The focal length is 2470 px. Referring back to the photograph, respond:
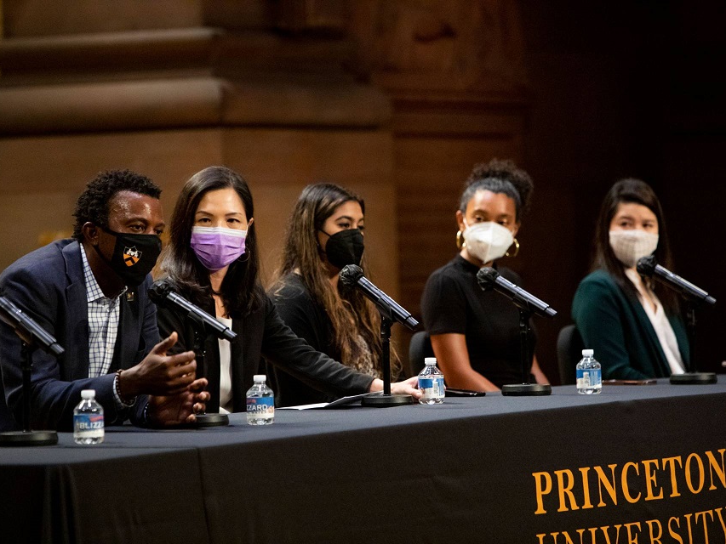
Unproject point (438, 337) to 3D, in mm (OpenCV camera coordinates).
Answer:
(296, 257, 9634)

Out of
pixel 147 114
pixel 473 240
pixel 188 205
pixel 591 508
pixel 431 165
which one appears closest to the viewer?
pixel 591 508

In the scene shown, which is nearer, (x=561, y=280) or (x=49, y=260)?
(x=49, y=260)

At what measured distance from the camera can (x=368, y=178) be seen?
1316cm

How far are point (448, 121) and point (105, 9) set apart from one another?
9.21 ft

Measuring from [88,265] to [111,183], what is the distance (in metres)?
0.26

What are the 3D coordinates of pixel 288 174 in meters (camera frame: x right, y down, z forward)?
(-0.38, -0.50, 12.73)

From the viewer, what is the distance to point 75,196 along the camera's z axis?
12.5m

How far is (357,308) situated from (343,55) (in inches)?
164

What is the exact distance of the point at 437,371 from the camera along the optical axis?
24.6ft

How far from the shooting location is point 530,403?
23.0ft

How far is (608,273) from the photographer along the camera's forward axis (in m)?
10.2

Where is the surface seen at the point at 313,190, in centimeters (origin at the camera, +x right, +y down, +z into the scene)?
(-18, -30, 909)

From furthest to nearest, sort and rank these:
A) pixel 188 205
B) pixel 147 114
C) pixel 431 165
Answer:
pixel 431 165
pixel 147 114
pixel 188 205

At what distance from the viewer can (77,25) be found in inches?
499

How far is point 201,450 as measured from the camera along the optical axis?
521 cm

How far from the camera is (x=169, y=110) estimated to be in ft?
40.3

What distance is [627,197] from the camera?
10.5 meters

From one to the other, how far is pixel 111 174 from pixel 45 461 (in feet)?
7.58

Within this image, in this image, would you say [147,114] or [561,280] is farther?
[561,280]

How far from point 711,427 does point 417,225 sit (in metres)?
7.21

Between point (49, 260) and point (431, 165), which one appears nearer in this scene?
point (49, 260)

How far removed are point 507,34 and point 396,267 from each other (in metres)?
2.08
